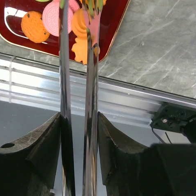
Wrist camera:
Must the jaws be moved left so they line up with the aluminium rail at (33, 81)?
yes
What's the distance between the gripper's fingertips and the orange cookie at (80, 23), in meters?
0.135m
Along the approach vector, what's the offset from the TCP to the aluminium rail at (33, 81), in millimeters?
127mm
